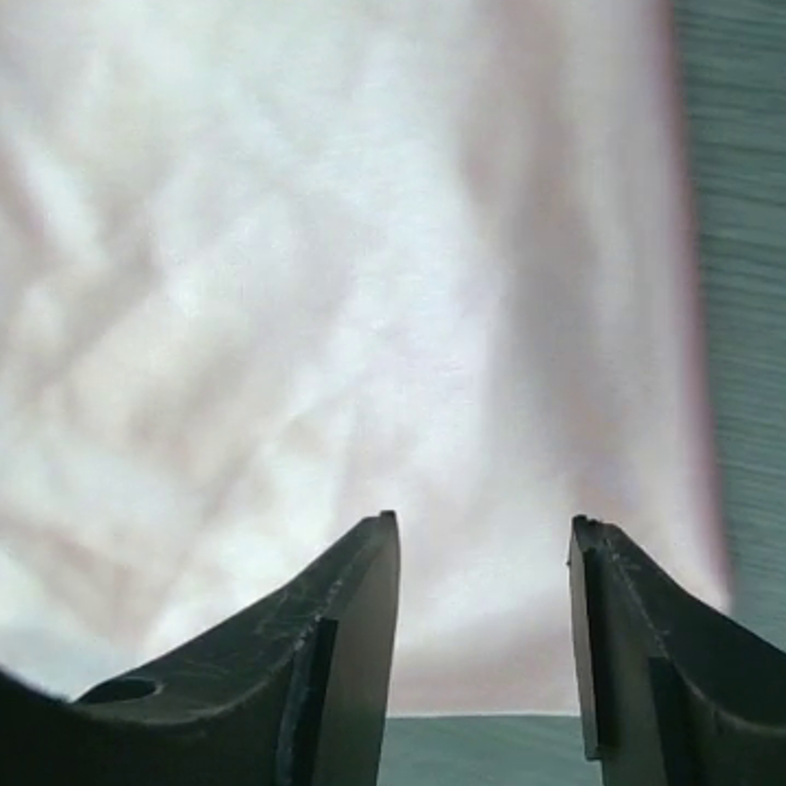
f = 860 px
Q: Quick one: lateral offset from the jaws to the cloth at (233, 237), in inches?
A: 2.7 inches to the left
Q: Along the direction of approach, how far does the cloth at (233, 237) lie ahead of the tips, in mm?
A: 100 millimetres
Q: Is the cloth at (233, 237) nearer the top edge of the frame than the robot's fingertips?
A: yes
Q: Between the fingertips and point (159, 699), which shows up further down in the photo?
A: point (159, 699)
